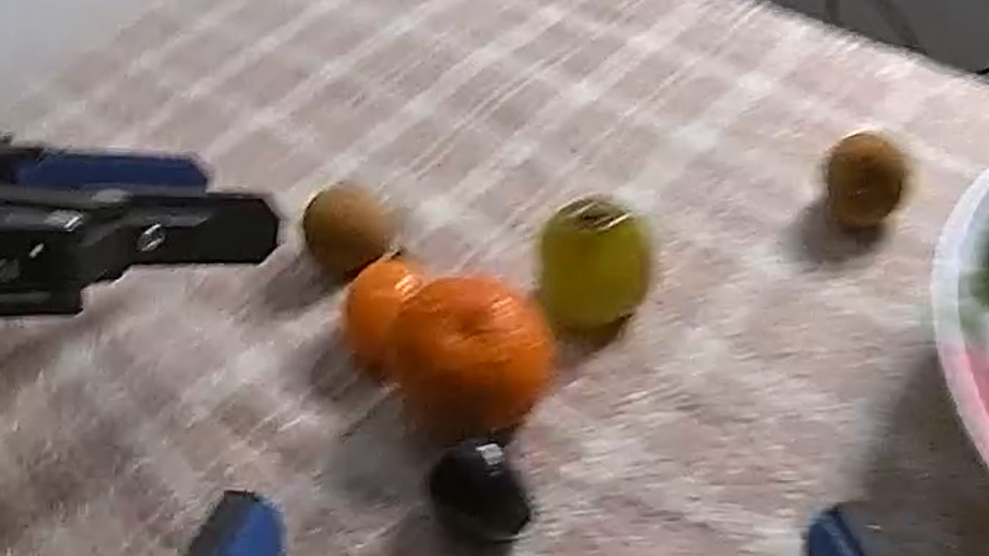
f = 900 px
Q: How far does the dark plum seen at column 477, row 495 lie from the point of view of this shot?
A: About 19.1 centimeters
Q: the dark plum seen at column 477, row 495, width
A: About 2.1 centimeters
